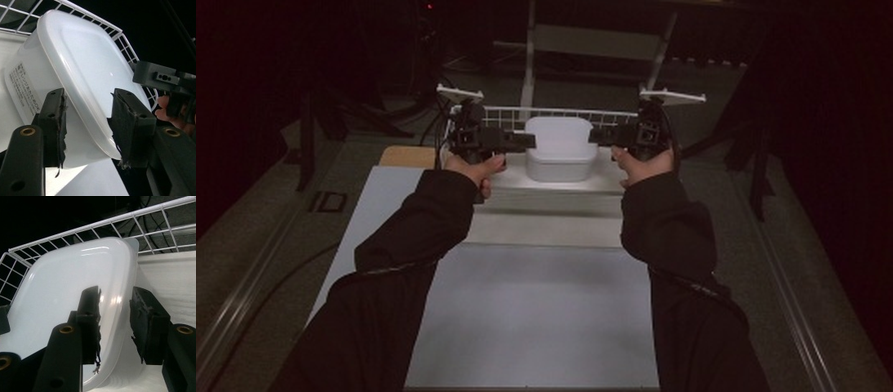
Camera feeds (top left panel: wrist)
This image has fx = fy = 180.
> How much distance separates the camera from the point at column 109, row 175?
About 53.1 centimeters from the camera.
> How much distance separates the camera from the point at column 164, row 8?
About 104.2 centimeters from the camera.
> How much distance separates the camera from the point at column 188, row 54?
About 102.6 centimeters from the camera.
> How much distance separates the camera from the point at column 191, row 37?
About 101.9 centimeters from the camera.
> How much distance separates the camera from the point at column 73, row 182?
About 40.7 centimeters from the camera.
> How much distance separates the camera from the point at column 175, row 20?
About 102.4 centimeters from the camera.
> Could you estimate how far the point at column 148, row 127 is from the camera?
Roughly 7.9 centimeters from the viewpoint.
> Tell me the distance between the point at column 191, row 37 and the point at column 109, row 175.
About 86.8 centimeters, straight-line.
